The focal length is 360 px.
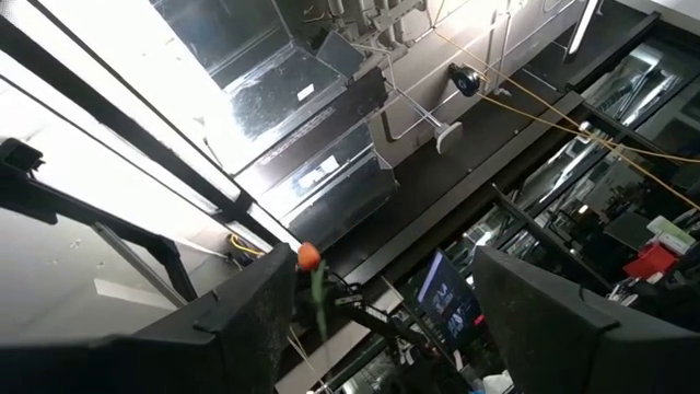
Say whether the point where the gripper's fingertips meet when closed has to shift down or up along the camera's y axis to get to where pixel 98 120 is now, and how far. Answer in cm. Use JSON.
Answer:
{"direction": "up", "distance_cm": 26.2}

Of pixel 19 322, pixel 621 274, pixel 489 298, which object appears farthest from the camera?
pixel 621 274

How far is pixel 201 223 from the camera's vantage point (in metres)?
2.89

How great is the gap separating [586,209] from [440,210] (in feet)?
5.07

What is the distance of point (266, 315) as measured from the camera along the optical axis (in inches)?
3.10

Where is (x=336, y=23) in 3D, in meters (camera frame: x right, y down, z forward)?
(-0.117, -0.986, 2.004)

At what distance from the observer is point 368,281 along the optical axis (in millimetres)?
3449

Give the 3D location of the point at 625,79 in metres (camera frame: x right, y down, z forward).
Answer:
(2.789, -1.229, 3.651)

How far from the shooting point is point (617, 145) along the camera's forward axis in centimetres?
354.1

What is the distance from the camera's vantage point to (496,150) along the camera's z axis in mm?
3548

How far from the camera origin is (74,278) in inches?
89.13

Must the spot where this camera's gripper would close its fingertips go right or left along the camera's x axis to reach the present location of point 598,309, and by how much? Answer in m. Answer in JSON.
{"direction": "right", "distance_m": 0.034}

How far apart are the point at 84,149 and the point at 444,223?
113.33 inches

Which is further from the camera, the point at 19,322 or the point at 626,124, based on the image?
the point at 626,124

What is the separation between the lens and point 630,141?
3513mm

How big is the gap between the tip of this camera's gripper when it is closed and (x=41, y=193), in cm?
78.0

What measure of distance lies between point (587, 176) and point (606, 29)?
1554mm

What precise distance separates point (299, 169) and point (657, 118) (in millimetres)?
3641

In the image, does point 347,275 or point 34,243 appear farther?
point 347,275

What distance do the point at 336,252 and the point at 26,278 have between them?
2.27 metres

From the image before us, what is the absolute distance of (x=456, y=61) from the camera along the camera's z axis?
3.20 meters

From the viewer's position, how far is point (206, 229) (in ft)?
9.79

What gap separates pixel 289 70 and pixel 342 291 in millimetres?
1344

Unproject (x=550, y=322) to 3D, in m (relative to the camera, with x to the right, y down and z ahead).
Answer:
(0.039, 0.025, 0.070)

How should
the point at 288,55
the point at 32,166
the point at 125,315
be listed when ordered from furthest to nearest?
the point at 125,315 → the point at 288,55 → the point at 32,166

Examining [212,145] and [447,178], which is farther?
[447,178]

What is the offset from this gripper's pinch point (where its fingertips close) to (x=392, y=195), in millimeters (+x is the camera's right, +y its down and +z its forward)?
(333, -40, 3361)
